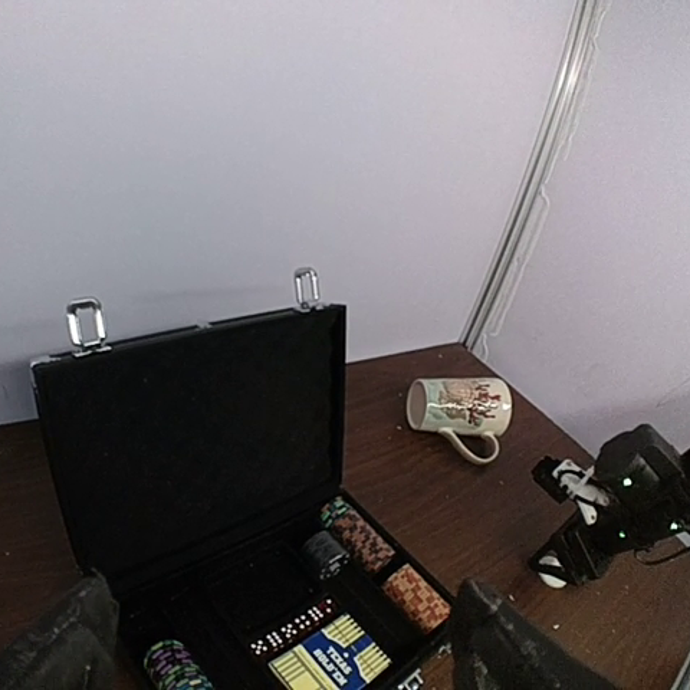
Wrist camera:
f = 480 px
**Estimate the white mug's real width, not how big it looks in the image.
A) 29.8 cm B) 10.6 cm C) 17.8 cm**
B)

